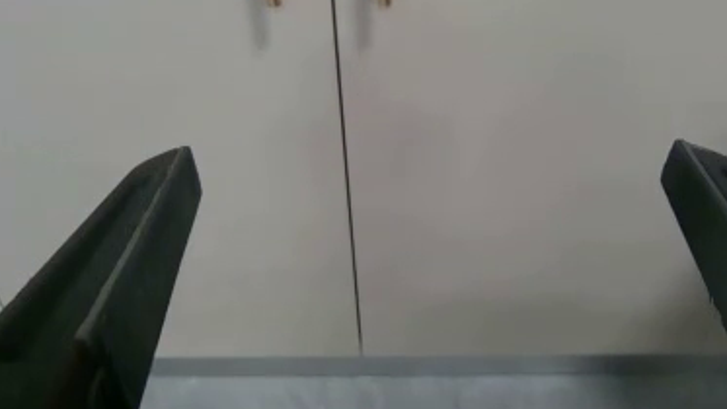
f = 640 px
In the depth comparison of the point at column 301, row 191 and the cabinet doors at column 548, row 67, the closer one is the cabinet doors at column 548, row 67.
The point at column 630, row 302 lies at roughly 0.70 m from the camera.
The point at column 301, row 127 is at a depth of 0.55 m.
